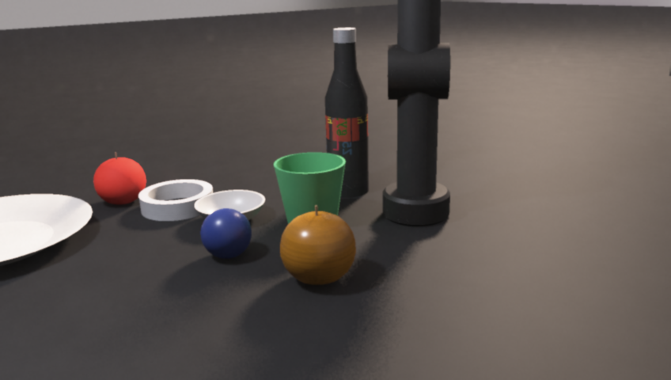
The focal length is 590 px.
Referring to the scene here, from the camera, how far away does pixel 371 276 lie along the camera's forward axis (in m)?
0.62

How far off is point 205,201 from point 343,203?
187mm

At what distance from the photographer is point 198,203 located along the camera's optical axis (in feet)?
2.55

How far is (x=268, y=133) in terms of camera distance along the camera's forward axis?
1.22 m

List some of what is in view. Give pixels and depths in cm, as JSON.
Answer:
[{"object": "ball", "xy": [225, 233], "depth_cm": 64.4}, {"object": "cup", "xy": [310, 184], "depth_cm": 70.4}, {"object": "bottle", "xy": [347, 115], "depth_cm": 80.9}]

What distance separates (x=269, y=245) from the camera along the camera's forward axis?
0.70 meters

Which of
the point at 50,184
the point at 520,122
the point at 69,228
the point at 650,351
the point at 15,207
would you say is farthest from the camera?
the point at 520,122

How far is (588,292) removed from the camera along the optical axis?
1.905 feet

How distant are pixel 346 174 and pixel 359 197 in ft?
0.13

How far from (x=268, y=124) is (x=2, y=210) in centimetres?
59.5

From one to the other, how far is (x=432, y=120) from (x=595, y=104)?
0.83 meters

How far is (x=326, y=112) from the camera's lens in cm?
82.7

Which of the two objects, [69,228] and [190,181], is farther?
[190,181]

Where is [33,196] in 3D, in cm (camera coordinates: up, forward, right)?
(-0.9, 82.6, -41.9)

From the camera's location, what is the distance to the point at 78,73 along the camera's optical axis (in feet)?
6.96

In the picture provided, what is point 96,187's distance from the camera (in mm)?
824

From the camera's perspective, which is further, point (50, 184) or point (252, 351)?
point (50, 184)

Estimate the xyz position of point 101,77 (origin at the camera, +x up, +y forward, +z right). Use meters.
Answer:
(0.382, 2.014, -0.792)
